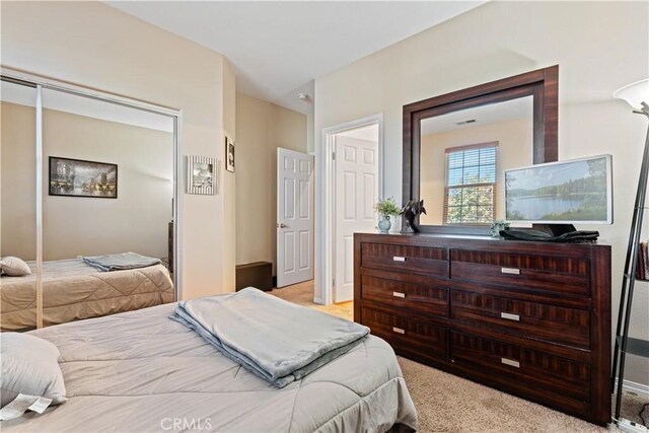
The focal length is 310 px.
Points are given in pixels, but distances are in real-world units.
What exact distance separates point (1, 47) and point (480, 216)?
12.3ft

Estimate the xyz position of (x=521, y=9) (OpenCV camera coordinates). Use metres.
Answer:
(1.48, -1.56, 2.32)

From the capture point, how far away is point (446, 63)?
2744 millimetres

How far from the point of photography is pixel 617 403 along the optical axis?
5.35 feet

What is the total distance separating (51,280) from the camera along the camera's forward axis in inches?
94.3

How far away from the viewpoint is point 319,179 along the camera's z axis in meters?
3.85

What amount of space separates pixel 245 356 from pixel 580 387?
1.78 metres

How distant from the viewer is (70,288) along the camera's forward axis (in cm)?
244

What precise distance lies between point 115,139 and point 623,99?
3793 millimetres

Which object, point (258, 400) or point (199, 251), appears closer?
point (258, 400)

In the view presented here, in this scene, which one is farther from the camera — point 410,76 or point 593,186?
point 410,76

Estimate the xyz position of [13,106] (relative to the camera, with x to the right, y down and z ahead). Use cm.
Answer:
(-229, -81, 228)

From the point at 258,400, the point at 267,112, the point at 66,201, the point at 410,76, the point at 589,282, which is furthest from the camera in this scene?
the point at 267,112

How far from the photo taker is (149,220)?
2945 millimetres

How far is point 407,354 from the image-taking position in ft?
7.70

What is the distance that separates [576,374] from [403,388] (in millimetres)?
1108

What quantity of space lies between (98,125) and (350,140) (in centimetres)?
263

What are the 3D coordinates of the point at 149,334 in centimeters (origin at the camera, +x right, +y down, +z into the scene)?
(-80, 54, 141)

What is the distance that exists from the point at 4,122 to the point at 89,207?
0.79 meters

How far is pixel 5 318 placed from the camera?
2188 millimetres

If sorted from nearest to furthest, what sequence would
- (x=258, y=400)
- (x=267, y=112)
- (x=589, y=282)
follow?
1. (x=258, y=400)
2. (x=589, y=282)
3. (x=267, y=112)

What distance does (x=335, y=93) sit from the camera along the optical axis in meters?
3.73
